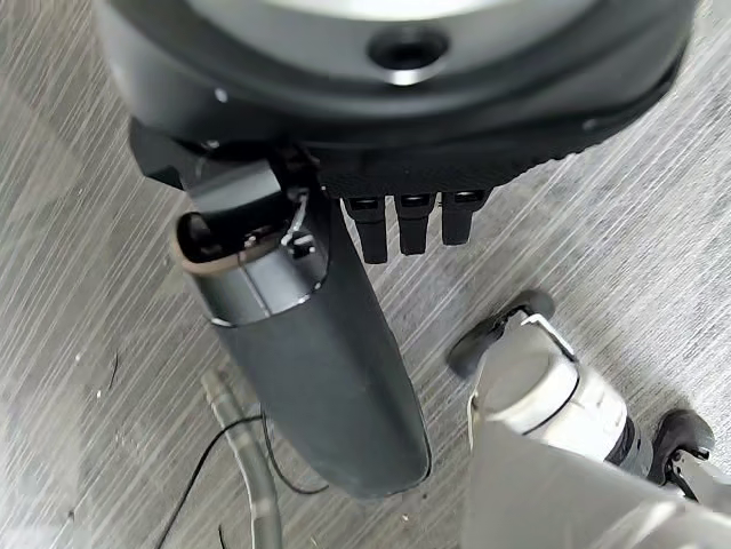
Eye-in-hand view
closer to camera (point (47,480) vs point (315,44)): point (315,44)
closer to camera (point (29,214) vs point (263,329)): point (263,329)
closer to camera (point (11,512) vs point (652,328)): point (652,328)
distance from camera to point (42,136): 32 inches
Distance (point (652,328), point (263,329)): 25 inches
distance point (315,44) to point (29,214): 45 inches
